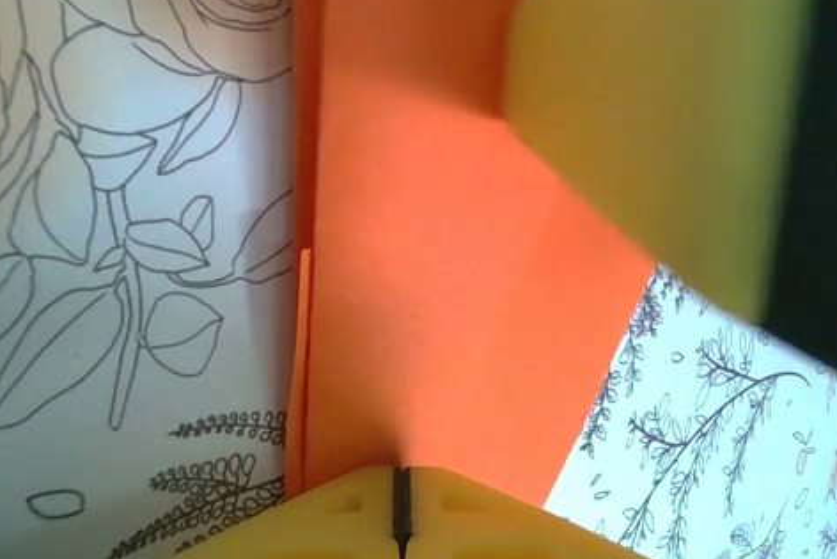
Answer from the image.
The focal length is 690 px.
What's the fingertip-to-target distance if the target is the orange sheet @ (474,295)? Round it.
3 centimeters
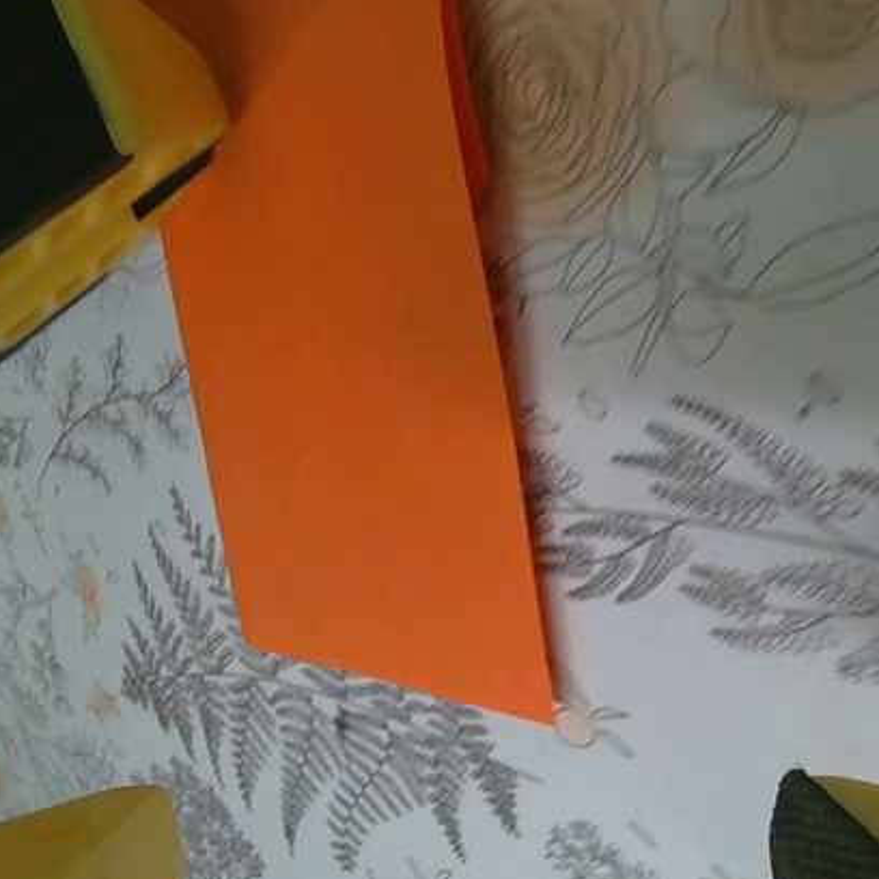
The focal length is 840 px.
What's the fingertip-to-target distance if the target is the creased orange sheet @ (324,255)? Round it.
10 centimeters
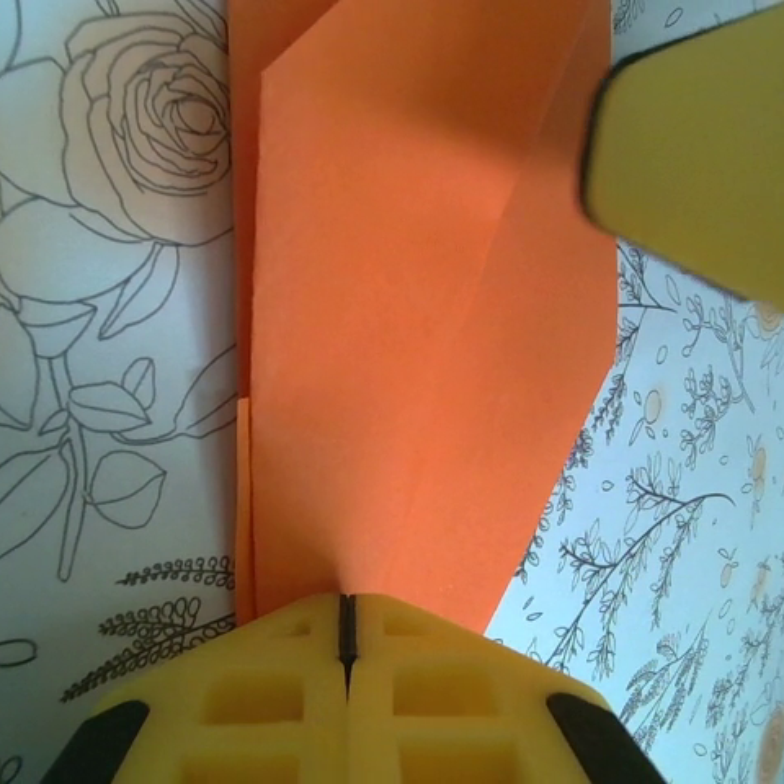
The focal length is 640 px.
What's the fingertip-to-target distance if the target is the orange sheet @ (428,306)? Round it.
5 centimeters
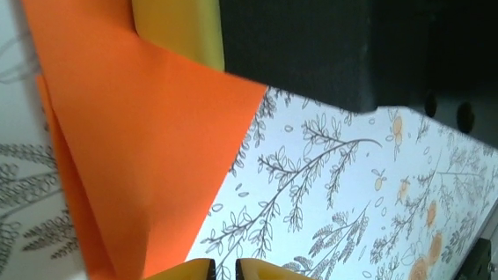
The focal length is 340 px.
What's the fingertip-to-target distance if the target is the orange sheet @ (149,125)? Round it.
5 centimeters
